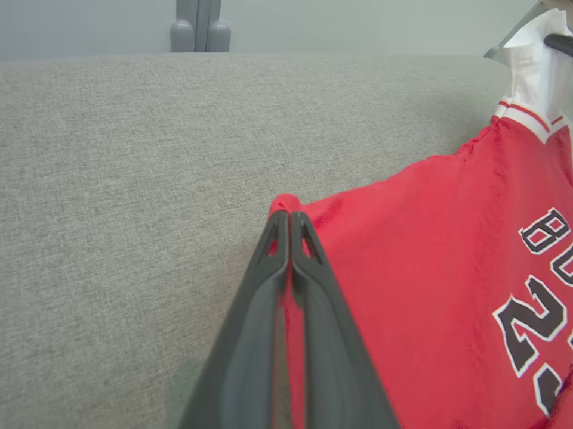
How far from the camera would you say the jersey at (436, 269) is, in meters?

0.190 meters

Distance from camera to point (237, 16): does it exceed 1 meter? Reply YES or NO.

NO

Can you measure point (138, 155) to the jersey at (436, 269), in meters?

0.202 meters

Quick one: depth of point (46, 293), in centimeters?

12.8 centimeters

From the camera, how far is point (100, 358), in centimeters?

12.3 centimeters

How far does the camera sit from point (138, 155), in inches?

7.0 inches

